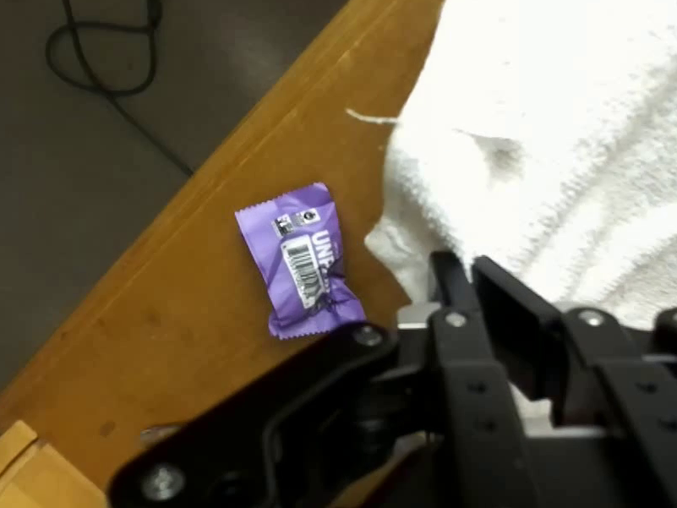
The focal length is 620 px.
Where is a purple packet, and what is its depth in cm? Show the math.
Location: (291, 230)
Endpoints: (261, 275), (341, 251)
Apparent size = √((341 − 261)² + (275 − 251)²) = 84 px
Physical size ≈ 3.8 cm
Depth = focal length × physical size / apparent size = 620 × 3.8 / 84 = 28.0 cm
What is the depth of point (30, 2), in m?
1.231
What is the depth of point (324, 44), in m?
0.262
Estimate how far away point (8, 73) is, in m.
1.322
